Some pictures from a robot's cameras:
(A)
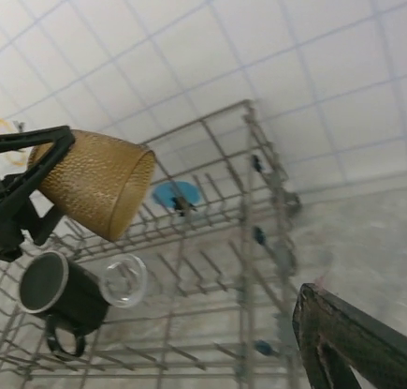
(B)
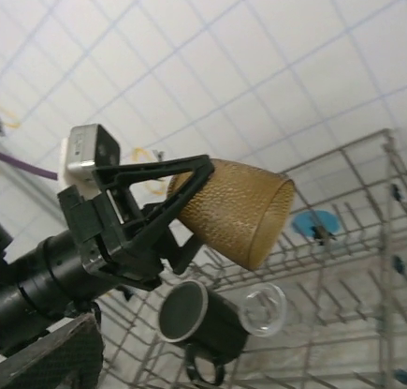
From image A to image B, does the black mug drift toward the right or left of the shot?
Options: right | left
right
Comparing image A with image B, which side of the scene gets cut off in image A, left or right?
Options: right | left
left
